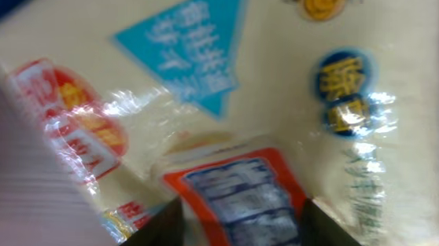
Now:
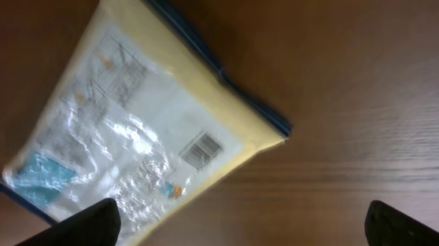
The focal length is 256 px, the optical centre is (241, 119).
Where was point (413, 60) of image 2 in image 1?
out of view
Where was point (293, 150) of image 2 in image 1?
out of view
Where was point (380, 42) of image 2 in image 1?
out of view
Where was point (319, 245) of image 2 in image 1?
out of view
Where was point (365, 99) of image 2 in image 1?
out of view
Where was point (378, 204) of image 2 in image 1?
on the gripper
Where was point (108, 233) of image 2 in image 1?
on the gripper
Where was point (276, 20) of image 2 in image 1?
out of view
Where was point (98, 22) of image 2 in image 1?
out of view
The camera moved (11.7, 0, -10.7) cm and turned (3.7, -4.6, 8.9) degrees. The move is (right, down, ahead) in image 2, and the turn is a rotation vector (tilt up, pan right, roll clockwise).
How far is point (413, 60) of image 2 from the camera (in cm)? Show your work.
Match in image 1: out of view, so can't triangulate
Depth by eye ≈ 14.6 cm
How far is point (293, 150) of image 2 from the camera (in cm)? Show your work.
Match in image 1: out of view, so can't triangulate
Depth by eye ≈ 18.7 cm
